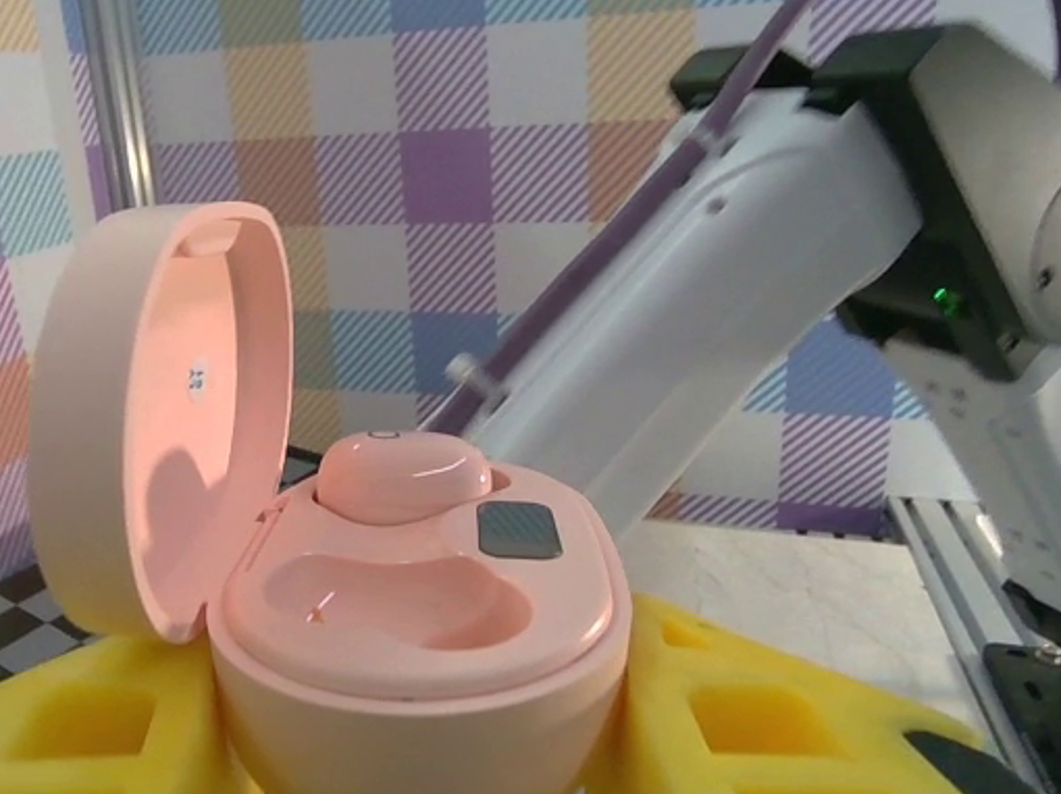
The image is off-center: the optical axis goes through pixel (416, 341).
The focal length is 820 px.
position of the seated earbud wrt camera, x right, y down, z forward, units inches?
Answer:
(-0.1, 0.6, 3.5)
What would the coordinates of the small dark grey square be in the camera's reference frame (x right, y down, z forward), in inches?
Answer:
(0.4, 0.8, 3.3)
